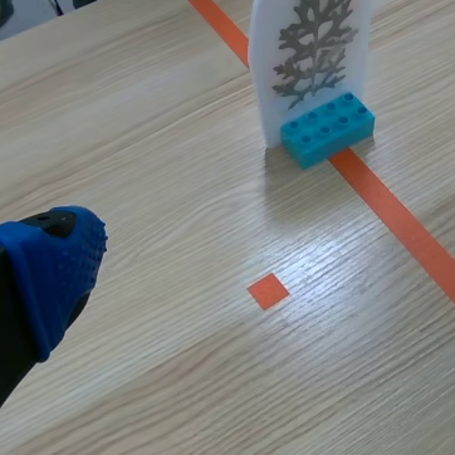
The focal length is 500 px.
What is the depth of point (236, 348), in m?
0.302
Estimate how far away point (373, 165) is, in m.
0.366
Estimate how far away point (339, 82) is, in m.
0.365
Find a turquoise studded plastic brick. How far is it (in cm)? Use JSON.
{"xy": [337, 125], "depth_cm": 36.3}
